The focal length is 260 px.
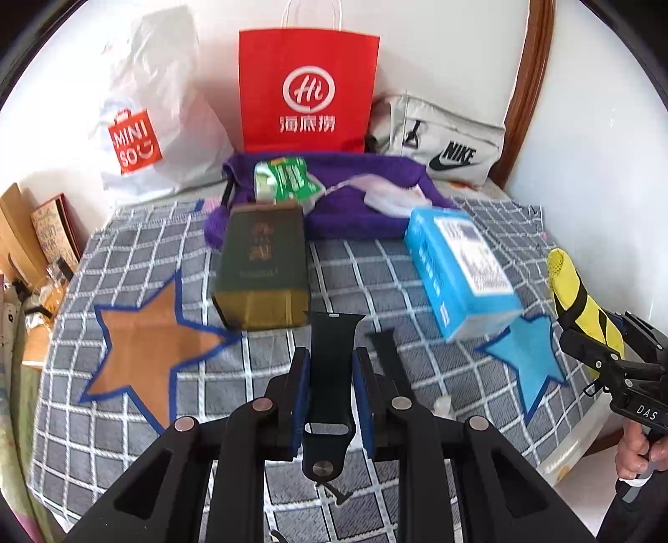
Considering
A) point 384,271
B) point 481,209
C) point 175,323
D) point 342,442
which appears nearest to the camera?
point 342,442

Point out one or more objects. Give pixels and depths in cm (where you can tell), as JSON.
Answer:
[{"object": "blue tissue pack", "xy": [459, 267], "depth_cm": 23.2}, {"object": "black watch strap", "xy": [332, 376], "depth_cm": 11.8}, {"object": "bed", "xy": [125, 439]}, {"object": "dark tin", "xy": [263, 272], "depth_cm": 19.8}]

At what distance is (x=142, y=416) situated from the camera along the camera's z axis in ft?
0.529

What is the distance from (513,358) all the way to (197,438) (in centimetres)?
30.4

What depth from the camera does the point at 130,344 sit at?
20.0 centimetres

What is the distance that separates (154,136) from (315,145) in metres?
0.277

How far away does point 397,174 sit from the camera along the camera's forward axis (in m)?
0.439

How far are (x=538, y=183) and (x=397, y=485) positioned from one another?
78.9 centimetres

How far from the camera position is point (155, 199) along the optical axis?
34.4 centimetres

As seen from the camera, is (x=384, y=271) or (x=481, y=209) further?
(x=481, y=209)

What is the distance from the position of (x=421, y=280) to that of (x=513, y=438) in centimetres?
21.1

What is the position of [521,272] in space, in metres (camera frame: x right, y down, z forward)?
(0.288, -0.028, 0.308)

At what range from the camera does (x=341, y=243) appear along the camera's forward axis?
1.040ft

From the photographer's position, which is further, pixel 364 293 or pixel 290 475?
pixel 364 293

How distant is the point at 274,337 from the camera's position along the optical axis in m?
0.230

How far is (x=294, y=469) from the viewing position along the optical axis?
160mm

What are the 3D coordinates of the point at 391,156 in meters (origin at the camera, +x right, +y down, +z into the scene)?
(0.118, -0.256, 0.436)

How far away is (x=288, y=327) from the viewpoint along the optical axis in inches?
9.36
